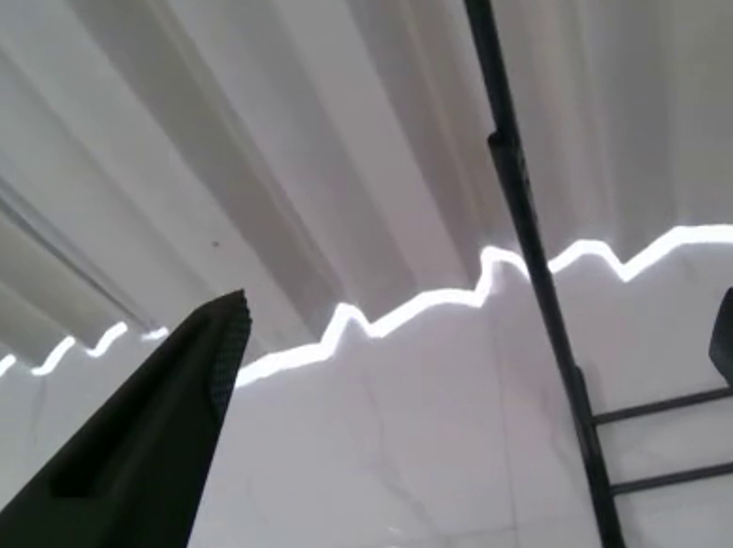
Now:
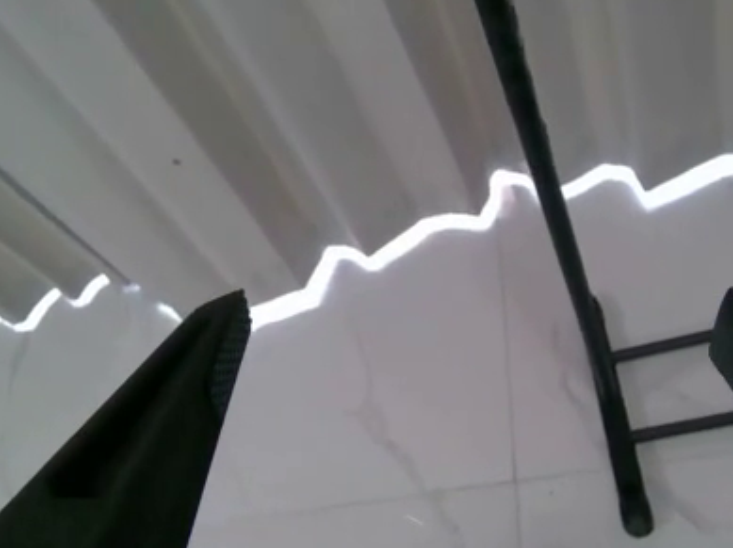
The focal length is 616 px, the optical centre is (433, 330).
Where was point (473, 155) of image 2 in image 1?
[467, 235]
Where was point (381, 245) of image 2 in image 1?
[385, 313]
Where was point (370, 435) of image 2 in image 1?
[385, 484]
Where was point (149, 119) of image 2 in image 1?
[187, 207]
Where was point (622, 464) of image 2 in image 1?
[603, 513]
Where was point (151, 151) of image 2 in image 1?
[185, 232]
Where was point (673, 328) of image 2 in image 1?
[643, 392]
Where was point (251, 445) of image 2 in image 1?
[276, 492]
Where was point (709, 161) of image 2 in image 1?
[666, 233]
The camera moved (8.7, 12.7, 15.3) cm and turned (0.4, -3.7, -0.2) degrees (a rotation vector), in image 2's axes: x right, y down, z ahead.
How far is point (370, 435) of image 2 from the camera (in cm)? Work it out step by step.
In image 1: (385, 484)
Lens distortion: small
Without the rotation = (385, 484) rotated by (-0.4, 3.7, 0.2) degrees = (424, 488)
Parallax in x = 424 - 370 = 54 px
Pixels from centre = 424 - 433 = -9 px
Depth = (focal length × move right - pixels from centre × move ahead) / parallax = (616 × 8.7 - (-9) × 15.3) / 54 = (5359.2 - (-137.7)) / 54 = 5496.9 / 54 = 101.8 cm
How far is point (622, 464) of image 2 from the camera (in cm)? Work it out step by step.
In image 1: (603, 513)
Lens distortion: small
Without the rotation = (603, 513) rotated by (-0.4, 3.7, 0.2) degrees = (646, 522)
Parallax in y = 522 - 464 = 58 px
Pixels from centre = 522 - 330 = 192 px
Depth = (focal length × move down - pixels from centre × move ahead) / parallax = (616 × 12.7 - 192 × 15.3) / 58 = (7823.2 - 2937.6) / 58 = 4885.6 / 58 = 84.2 cm
